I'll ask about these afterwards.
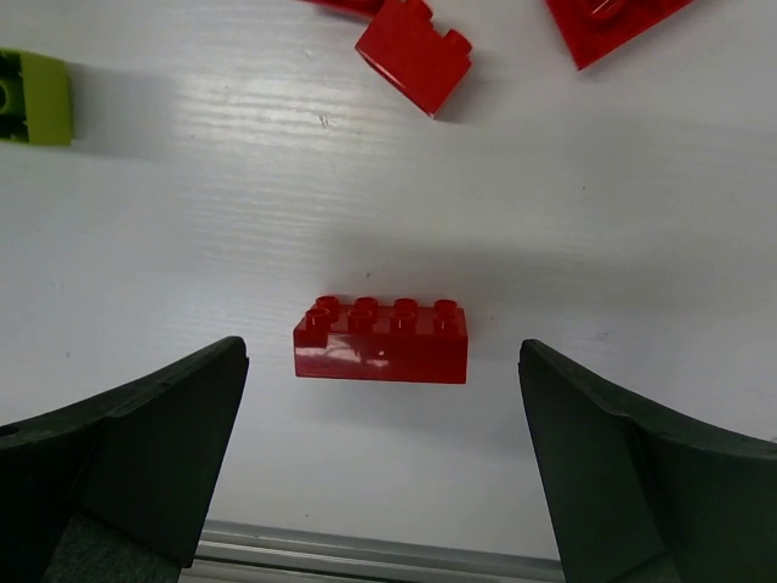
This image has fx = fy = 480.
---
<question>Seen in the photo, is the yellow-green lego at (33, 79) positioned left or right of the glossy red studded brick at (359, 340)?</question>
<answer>left</answer>
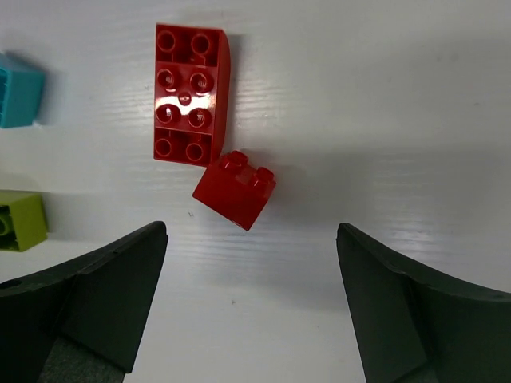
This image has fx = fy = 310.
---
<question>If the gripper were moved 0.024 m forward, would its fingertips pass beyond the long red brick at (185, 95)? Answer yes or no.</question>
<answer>no</answer>
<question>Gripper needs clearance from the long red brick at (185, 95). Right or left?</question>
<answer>right</answer>
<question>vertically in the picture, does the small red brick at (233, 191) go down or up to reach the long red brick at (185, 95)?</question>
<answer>up</answer>
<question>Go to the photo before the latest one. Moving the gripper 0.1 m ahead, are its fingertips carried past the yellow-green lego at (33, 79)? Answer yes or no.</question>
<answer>yes</answer>
